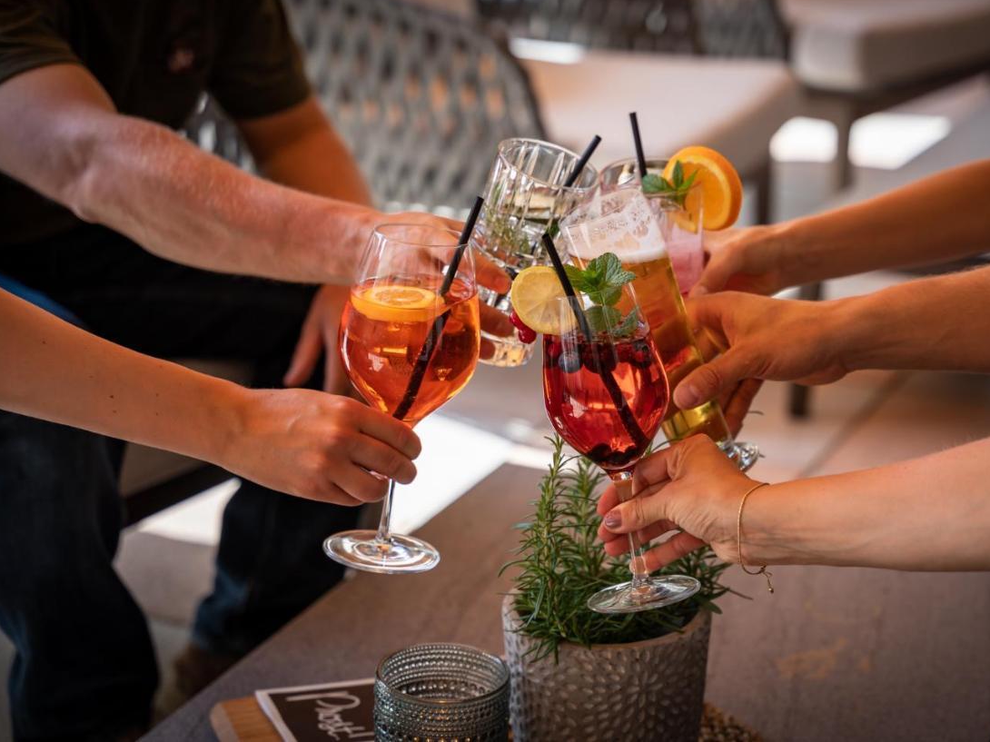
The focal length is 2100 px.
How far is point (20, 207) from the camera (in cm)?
184.1
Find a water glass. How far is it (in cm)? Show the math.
Pixel: (523, 218)
Edge pixels: (490, 361), (541, 141)
Apparent span = √((541 - 490)² + (361 - 141)²) = 226 px
Real span ≈ 15.2 cm
Distance from the camera = focal length · real span / apparent span = 2100 · 15.2 / 226 = 141.2 cm
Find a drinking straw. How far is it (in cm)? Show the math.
Pixel: (440, 319)
Edge pixels: (401, 419), (478, 195)
Apparent span = √((478 - 401)² + (419 - 195)²) = 237 px
Real span ≈ 14.6 cm
Distance from the camera = focal length · real span / apparent span = 2100 · 14.6 / 237 = 129.4 cm
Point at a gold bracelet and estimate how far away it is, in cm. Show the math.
Pixel: (740, 539)
Edge pixels: (747, 489), (772, 593)
Apparent span = √((772 - 747)² + (593 - 489)²) = 107 px
Real span ≈ 6.5 cm
Distance from the camera = focal length · real span / apparent span = 2100 · 6.5 / 107 = 127.6 cm
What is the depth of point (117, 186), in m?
1.700
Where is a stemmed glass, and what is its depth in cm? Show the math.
Pixel: (407, 360)
Edge pixels: (379, 568), (424, 227)
Apparent span = √((424 - 379)² + (568 - 227)²) = 344 px
Real span ≈ 21.3 cm
Distance from the camera = focal length · real span / apparent span = 2100 · 21.3 / 344 = 130.0 cm
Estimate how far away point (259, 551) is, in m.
1.892
